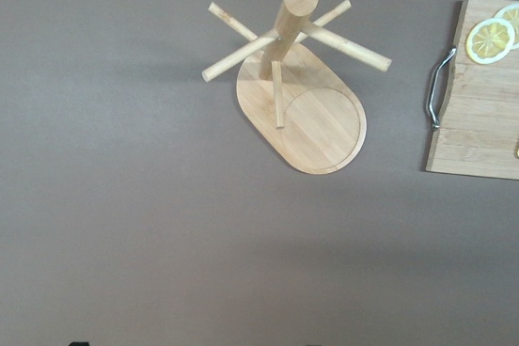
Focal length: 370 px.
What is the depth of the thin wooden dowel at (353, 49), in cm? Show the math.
Physical size ≈ 7.5 cm
Endpoints: (303, 26), (388, 66)
Size in the image = √((388 - 303)² + (66 - 26)²) = 94 px
Depth = focal length × physical size / size in the image = 370 × 7.5 / 94 = 29.5 cm
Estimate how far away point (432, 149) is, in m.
0.552
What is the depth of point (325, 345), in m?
0.641
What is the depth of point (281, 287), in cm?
61.8
